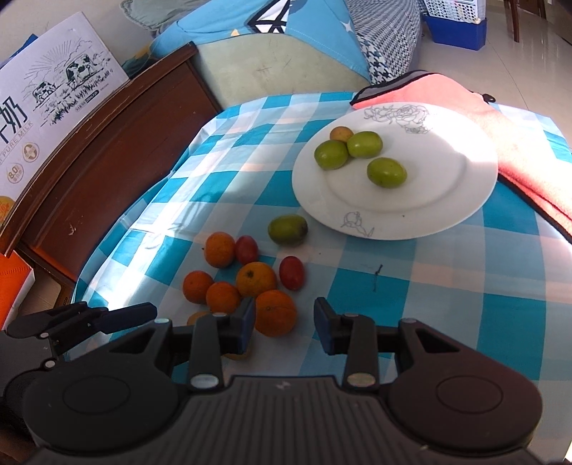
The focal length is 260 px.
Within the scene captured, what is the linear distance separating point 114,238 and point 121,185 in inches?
3.43

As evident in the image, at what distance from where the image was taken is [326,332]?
0.10m

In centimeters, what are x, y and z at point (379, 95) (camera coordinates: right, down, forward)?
(13.1, -19.6, 30.5)

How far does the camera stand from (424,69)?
37.89 inches

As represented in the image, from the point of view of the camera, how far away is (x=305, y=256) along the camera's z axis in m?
0.22

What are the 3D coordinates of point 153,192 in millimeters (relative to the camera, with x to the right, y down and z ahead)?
(-222, -83, 417)

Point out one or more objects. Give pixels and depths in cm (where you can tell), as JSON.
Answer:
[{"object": "carton", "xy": [43, 114]}, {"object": "orange", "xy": [275, 312], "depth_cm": 17.2}]

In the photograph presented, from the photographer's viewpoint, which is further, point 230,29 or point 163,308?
point 230,29

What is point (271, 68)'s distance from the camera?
39.9 centimetres

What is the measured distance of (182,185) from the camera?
0.39m

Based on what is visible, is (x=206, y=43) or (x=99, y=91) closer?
(x=99, y=91)

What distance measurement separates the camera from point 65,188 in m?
0.29

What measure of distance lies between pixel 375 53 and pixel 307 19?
160mm

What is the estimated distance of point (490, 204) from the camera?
0.17m

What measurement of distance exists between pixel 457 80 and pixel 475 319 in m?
1.22

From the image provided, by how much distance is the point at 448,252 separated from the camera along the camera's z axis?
0.17 m

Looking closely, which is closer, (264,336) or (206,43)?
(264,336)

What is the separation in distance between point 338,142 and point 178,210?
0.22 meters
